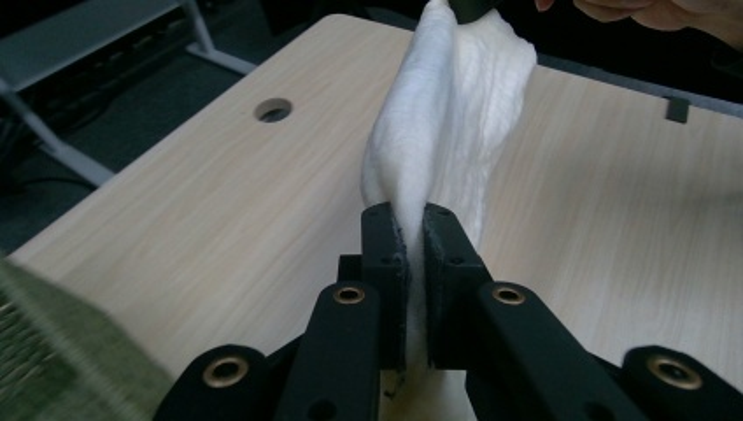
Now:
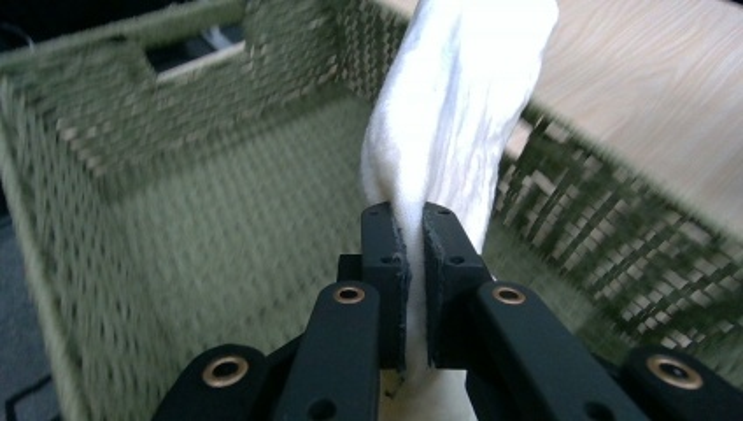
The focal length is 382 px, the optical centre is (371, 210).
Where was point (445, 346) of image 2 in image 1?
on the gripper
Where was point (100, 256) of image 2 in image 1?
out of view
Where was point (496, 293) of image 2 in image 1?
on the gripper
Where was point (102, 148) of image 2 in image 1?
out of view
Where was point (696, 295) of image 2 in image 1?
out of view
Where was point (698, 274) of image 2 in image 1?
out of view
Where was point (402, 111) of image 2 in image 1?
moved
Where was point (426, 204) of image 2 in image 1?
moved
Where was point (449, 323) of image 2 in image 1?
on the gripper
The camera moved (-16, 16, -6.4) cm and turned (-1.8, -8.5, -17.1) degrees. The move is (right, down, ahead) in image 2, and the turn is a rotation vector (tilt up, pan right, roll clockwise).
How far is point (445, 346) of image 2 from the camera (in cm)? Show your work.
Same point in image 1: it moves with the camera, so can't triangulate
Estimated depth ≈ 8.1 cm
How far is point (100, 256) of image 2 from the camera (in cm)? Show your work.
Same point in image 1: out of view, so can't triangulate
Estimated depth ≈ 23.2 cm
